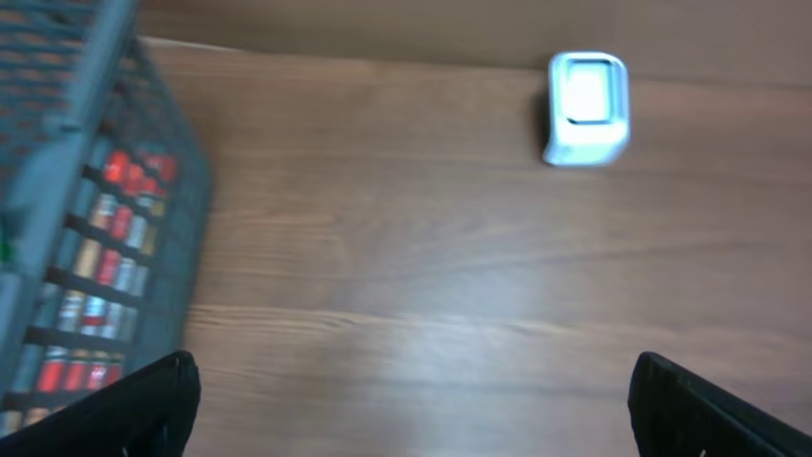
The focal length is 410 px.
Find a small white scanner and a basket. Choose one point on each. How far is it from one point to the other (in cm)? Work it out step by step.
Small white scanner: pixel (588, 140), depth ~ 51.1 cm
Basket: pixel (105, 173), depth ~ 29.8 cm
Offset in the image plane ~ 45.1 cm
Depth offset = 51.1 - 29.8 = 21.3 cm
Total distance = sqrt(offset in the image plane**2 + depth offset**2) = sqrt(45.1**2 + 21.3**2) = 49.9 cm
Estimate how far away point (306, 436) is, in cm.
43.8
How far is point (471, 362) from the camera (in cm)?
47.1
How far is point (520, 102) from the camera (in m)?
0.597
